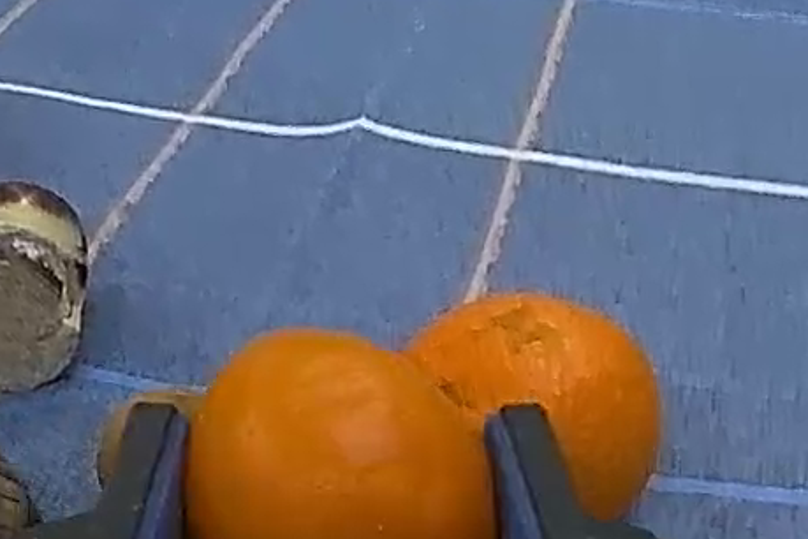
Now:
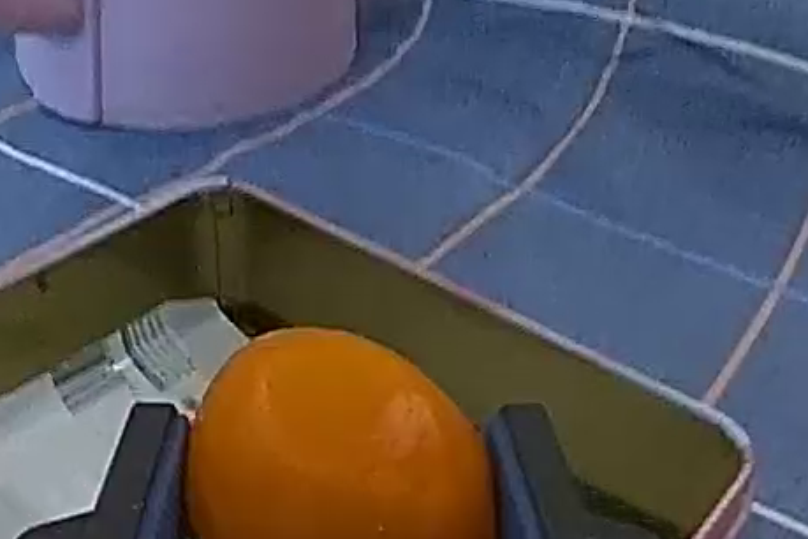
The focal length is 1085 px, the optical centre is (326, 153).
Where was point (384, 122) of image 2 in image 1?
out of view
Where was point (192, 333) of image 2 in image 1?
out of view
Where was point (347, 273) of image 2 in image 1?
out of view
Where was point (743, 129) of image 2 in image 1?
out of view
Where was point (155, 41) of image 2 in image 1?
out of view
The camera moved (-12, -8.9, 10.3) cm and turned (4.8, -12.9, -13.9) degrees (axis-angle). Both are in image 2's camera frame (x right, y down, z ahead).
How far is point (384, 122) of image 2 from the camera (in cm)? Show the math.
Same point in image 1: out of view, so can't triangulate
Depth ≈ 39.3 cm
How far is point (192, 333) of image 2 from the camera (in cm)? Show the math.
Same point in image 1: out of view, so can't triangulate
Depth ≈ 27.5 cm
